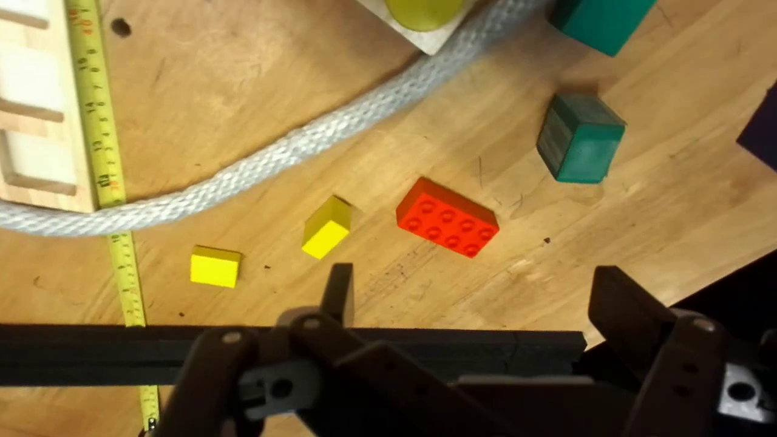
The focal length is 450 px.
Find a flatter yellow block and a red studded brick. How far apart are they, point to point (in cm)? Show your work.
Flatter yellow block: pixel (215, 266), depth ~ 32.3 cm
Red studded brick: pixel (448, 217), depth ~ 29.2 cm
Offset in the image plane ~ 16.9 cm
Depth offset = 32.3 - 29.2 = 3.1 cm
Distance = sqrt(offset in the image plane**2 + depth offset**2) = sqrt(16.9**2 + 3.1**2) = 17.2 cm
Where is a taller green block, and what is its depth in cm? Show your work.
Location: (581, 139)
Edge pixels: (542, 121), (616, 151)
Size in pixels = sqrt((616 - 542)**2 + (151 - 121)**2) = 80 px
Real size ~ 4.6 cm
Depth = focal length * real size / size in pixels = 450 * 4.6 / 80 = 25.9 cm
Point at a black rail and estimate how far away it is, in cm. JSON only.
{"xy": [461, 352], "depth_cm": 39.5}
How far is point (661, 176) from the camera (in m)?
0.305
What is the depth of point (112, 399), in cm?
43.8
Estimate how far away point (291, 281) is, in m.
0.351
